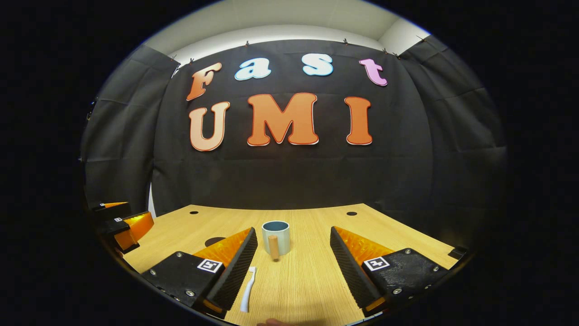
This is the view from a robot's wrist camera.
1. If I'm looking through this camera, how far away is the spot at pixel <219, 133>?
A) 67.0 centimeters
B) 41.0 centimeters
A
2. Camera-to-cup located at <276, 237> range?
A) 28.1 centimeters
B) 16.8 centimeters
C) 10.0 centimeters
A
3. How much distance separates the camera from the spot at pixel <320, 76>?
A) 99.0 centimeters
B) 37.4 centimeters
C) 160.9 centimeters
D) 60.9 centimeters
D
